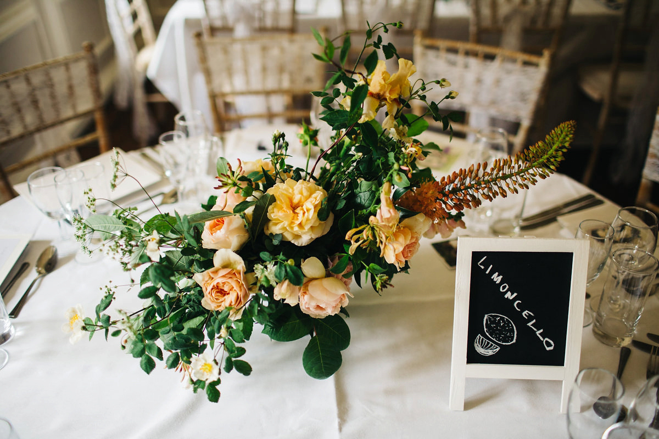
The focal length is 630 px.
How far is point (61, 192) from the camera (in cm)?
100.2
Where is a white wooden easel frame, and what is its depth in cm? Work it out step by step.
Pixel: (463, 315)
Opposite edges: (463, 409), (547, 238)
Size in the image = √((547 - 463)² + (409 - 238)²) = 191 px
Physical size ≈ 23.4 cm
Distance = focal length × physical size / size in the image = 630 × 23.4 / 191 = 77.2 cm
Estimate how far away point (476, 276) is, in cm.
78.1
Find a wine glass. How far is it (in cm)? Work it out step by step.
Pixel: (594, 252)
Opposite edges: (586, 326), (597, 220)
Size in the image = √((597 - 586)² + (326 - 220)²) = 107 px
Physical size ≈ 15.1 cm
Distance = focal length × physical size / size in the image = 630 × 15.1 / 107 = 88.9 cm
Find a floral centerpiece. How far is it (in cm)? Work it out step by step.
Pixel: (297, 228)
Opposite edges: (72, 338), (570, 125)
Size in the image = √((570 - 72)² + (338 - 125)²) = 542 px
Physical size ≈ 66.1 cm
Distance = focal length × physical size / size in the image = 630 × 66.1 / 542 = 76.8 cm
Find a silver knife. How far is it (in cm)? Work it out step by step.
Pixel: (557, 213)
Opposite edges: (519, 225), (603, 200)
Size in the image = √((603 - 519)² + (225 - 200)²) = 88 px
Physical size ≈ 15.7 cm
Distance = focal length × physical size / size in the image = 630 × 15.7 / 88 = 112.4 cm
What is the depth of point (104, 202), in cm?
114.0
